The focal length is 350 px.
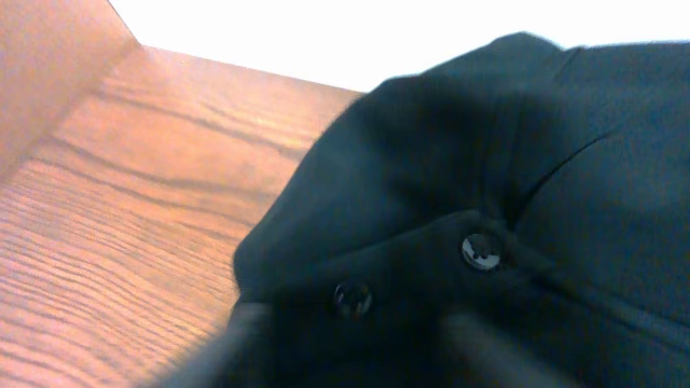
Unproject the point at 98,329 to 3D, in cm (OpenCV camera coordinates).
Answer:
(-16.5, 9.0, 23.0)

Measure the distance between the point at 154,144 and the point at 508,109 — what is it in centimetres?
28.4

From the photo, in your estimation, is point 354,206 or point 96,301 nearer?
point 354,206

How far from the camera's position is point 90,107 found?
1.085ft

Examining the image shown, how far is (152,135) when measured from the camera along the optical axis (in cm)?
30.8

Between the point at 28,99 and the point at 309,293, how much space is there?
0.339m

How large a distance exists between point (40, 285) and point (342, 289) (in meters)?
0.263

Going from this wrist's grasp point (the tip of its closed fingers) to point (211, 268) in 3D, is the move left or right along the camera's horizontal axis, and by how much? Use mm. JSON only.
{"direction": "left", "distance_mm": 94}

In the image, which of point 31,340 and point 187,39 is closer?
point 31,340

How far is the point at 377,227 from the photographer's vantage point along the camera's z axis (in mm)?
124

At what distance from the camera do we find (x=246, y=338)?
7.2 cm

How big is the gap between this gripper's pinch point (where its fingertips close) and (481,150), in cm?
8.4

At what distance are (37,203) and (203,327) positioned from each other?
18.8cm

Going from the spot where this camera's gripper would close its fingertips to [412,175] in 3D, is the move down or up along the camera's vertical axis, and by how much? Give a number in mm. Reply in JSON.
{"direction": "up", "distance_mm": 41}

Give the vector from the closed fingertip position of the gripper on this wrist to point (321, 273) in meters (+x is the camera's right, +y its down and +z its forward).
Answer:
(-0.007, -0.009, 0.016)

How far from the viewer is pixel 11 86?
0.281 meters

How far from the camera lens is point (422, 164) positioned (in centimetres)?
13.8

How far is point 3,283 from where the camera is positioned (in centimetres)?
25.2

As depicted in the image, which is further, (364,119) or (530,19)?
(530,19)

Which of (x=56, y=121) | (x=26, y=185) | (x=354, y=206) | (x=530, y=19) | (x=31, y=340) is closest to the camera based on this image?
(x=354, y=206)

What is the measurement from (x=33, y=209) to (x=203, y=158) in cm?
14.1

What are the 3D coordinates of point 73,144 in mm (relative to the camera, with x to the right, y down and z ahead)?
(-245, -44, 311)

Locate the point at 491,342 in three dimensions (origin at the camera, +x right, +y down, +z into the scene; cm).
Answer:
(2.8, 2.9, 6.8)

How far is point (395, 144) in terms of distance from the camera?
14.2cm

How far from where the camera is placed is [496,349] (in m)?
0.065

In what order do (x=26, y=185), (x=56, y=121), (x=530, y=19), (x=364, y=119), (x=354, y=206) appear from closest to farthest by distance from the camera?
(x=354, y=206), (x=364, y=119), (x=530, y=19), (x=26, y=185), (x=56, y=121)

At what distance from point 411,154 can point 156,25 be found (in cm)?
33.1
